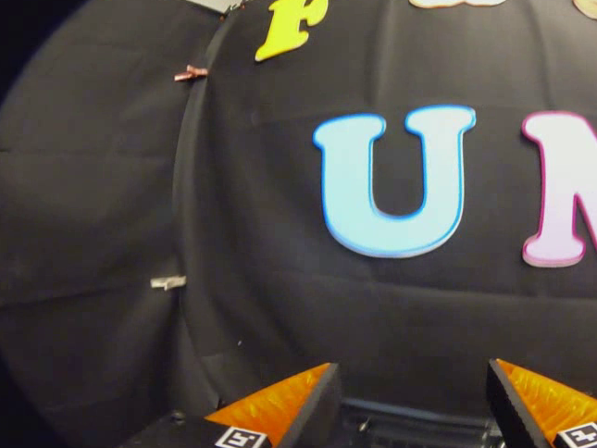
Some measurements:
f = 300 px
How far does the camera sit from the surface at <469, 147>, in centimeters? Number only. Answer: 45.8
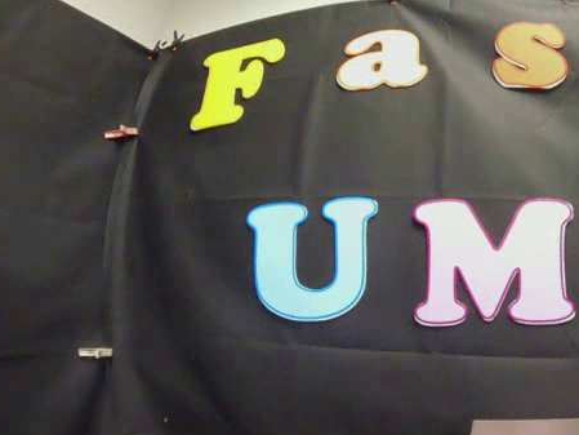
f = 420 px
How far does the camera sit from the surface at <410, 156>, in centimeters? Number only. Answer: 95.7
